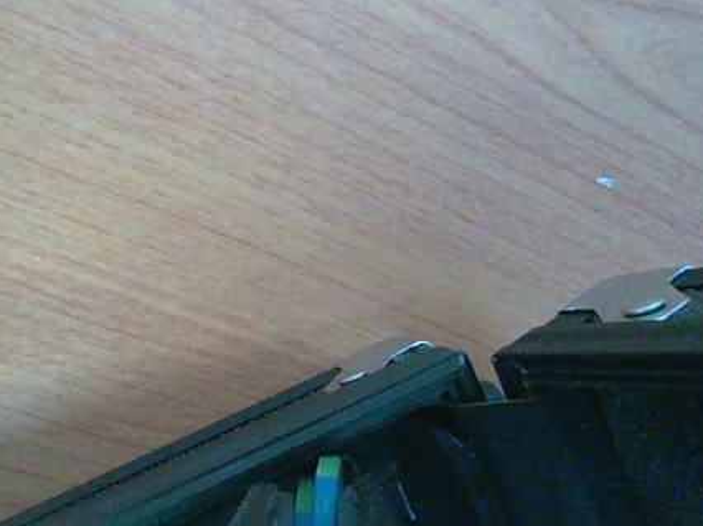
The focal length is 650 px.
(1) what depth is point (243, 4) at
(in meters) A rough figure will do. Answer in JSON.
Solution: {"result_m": 0.13}
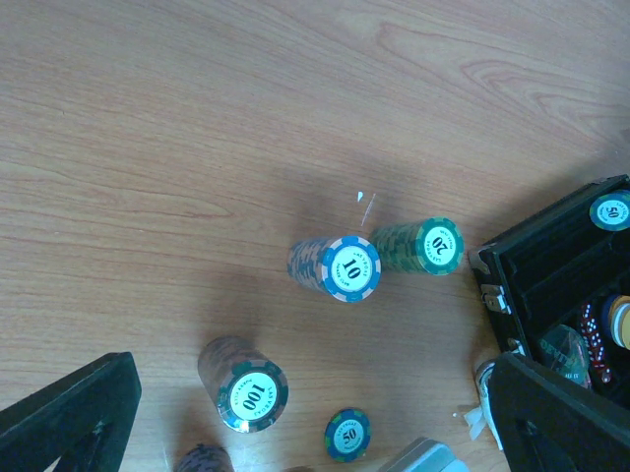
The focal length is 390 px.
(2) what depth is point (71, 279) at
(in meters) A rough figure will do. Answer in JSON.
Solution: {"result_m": 0.23}
